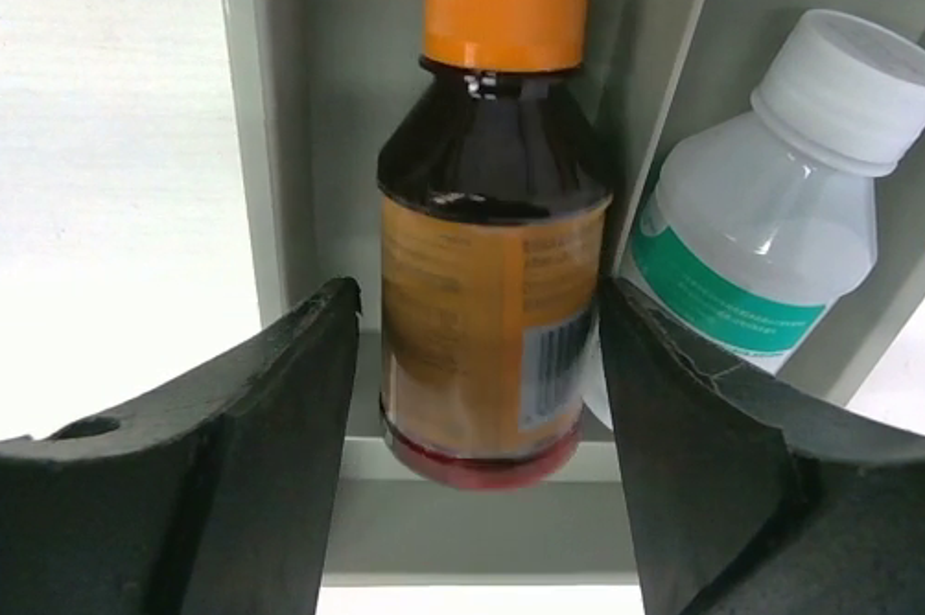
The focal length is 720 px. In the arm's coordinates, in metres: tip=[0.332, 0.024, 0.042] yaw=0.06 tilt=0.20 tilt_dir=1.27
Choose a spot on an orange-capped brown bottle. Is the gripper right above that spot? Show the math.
Orange-capped brown bottle: at (492, 227)
Spot straight below the gripper: (479, 291)
Gap right in the image ≈ 0.002 m
Gap up in the image ≈ 0.028 m
Image right, in the arm's axes = (cos(yaw), sin(yaw)) = (cos(0.06), sin(0.06)) = (0.998, 0.060)
Image up, in the arm's axes = (-sin(yaw), cos(yaw)) = (-0.060, 0.998)
Move = gap right * image right + gap up * image up = 0.002 * (0.998, 0.060) + 0.028 * (-0.060, 0.998) = (0.000, 0.028) m
New position = tip + move = (0.332, 0.024) + (0.000, 0.028) = (0.332, 0.052) m
Distance to move = sqrt(0.000^2 + 0.028^2) = 0.028 m
Lined up (within 0.02 m)? 0.028 >= 0.02, so no
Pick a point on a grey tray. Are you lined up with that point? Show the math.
Grey tray: at (268, 43)
Spot straight below the gripper: (479, 291)
Gap right in the image ≈ -0.033 m
Gap up in the image ≈ 0.057 m
Image right, in the arm's axes = (cos(yaw), sin(yaw)) = (cos(0.06), sin(0.06)) = (0.998, 0.060)
Image up, in the arm's axes = (-sin(yaw), cos(yaw)) = (-0.060, 0.998)
Move = gap right * image right + gap up * image up = -0.033 * (0.998, 0.060) + 0.057 * (-0.060, 0.998) = (-0.036, 0.055) m
New position = tip + move = (0.332, 0.024) + (-0.036, 0.055) = (0.296, 0.079) m
Distance to move = sqrt((-0.036)^2 + 0.055^2) = 0.066 m
Lined up (within 0.02 m)? 0.066 >= 0.02, so no
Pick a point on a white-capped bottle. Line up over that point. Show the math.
White-capped bottle: at (767, 227)
Spot straight below the gripper: (479, 291)
Gap right in the image ≈ 0.053 m
Gap up in the image ≈ 0.021 m
Image right, in the arm's axes = (cos(yaw), sin(yaw)) = (cos(0.06), sin(0.06)) = (0.998, 0.060)
Image up, in the arm's axes = (-sin(yaw), cos(yaw)) = (-0.060, 0.998)
Move = gap right * image right + gap up * image up = 0.053 * (0.998, 0.060) + 0.021 * (-0.060, 0.998) = (0.052, 0.024) m
New position = tip + move = (0.332, 0.024) + (0.052, 0.024) = (0.384, 0.048) m
Distance to move = sqrt(0.052^2 + 0.024^2) = 0.057 m
Lined up already (within 0.02 m)? 0.057 >= 0.02, so no
